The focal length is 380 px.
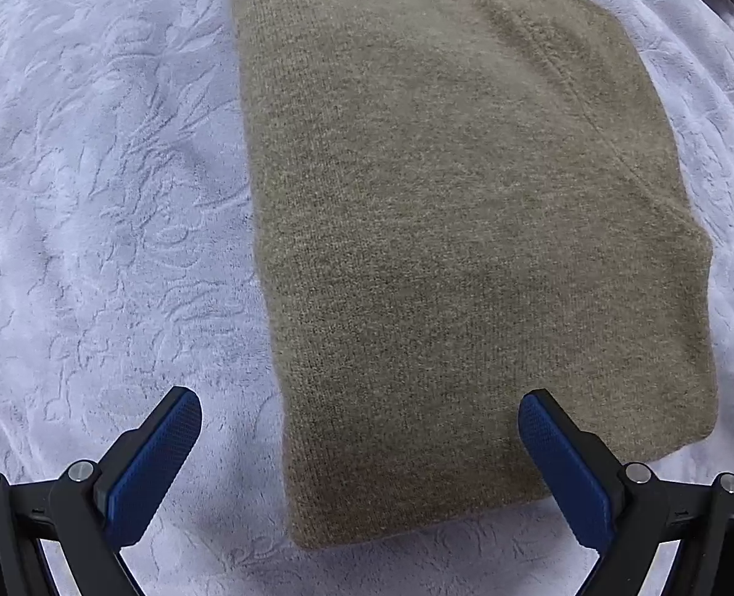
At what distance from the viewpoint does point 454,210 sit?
124mm

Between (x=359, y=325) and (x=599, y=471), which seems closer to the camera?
(x=599, y=471)

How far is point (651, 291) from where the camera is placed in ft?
0.457

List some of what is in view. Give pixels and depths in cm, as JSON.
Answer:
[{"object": "folded sweater", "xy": [465, 229], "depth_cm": 12.5}, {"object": "blanket", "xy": [65, 181], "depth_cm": 15.9}]

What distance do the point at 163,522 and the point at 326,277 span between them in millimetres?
148

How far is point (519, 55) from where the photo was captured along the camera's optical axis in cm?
15.1

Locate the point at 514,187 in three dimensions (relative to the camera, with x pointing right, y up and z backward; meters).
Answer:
(0.056, 0.041, -0.131)

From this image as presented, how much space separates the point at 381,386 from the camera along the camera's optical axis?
118mm

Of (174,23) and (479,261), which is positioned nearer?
(479,261)

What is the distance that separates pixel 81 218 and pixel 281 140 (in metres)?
0.130

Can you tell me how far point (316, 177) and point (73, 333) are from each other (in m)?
0.149

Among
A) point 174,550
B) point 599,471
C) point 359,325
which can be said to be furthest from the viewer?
point 174,550

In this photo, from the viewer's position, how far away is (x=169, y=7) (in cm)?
16.7

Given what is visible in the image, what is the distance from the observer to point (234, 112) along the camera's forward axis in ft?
0.555

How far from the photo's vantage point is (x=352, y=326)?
11.7cm

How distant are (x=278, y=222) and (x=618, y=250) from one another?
0.140 m

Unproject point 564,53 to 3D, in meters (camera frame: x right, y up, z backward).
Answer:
(0.105, 0.126, -0.149)

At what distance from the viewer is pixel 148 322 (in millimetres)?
155
